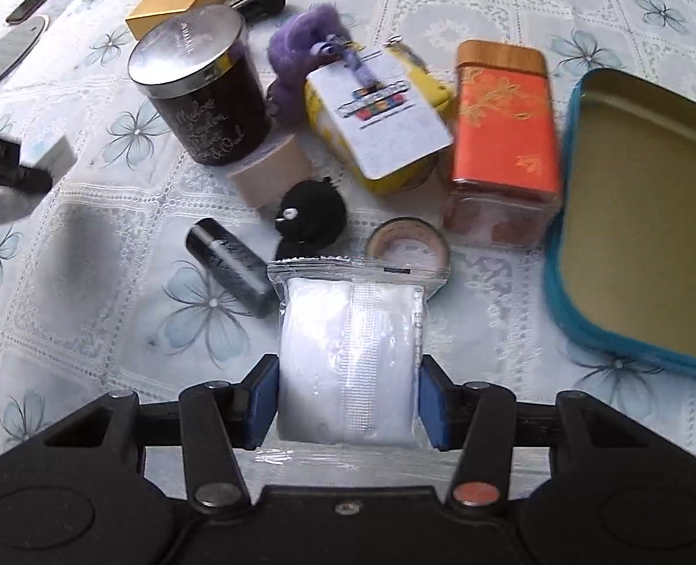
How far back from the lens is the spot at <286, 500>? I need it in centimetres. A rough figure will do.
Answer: That's 6 cm.
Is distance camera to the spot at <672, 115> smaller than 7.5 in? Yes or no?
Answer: No
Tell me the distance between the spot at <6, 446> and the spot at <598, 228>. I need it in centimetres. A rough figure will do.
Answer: roughly 46 cm
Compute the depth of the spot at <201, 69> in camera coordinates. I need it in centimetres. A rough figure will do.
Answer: It's 22 cm away.
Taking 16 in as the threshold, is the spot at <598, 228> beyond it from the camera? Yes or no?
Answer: No
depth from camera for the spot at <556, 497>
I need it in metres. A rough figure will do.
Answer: About 0.05 m.
